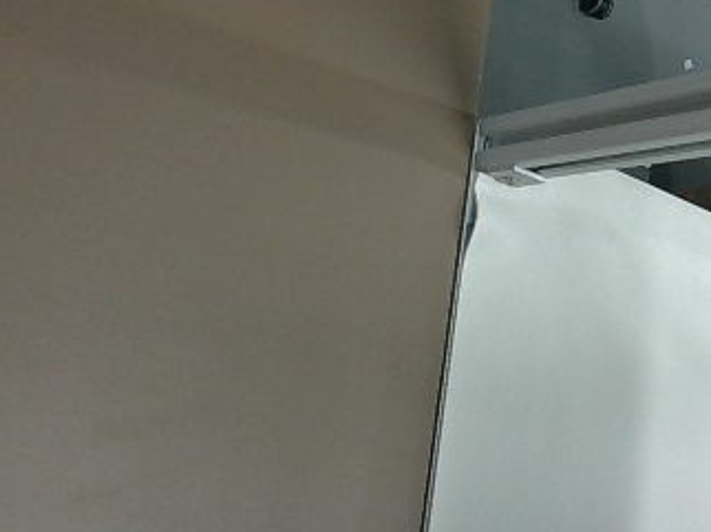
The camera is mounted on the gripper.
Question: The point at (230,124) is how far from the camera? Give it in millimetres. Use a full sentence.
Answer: From the lens, the point at (230,124) is about 452 mm away.

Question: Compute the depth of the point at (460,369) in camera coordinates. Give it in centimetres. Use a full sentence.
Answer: In this image, the depth of the point at (460,369) is roughly 53.1 cm.

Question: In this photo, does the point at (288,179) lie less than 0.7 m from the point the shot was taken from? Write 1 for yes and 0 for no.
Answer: 1

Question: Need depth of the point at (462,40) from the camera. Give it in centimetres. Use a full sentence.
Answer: In camera coordinates, the point at (462,40) has a depth of 54.0 cm.

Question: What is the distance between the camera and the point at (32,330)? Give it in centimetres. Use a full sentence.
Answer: The range from the camera to the point at (32,330) is 39.7 cm.

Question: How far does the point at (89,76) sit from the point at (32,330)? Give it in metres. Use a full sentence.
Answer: Between the point at (32,330) and the point at (89,76), the distance is 0.103 m.

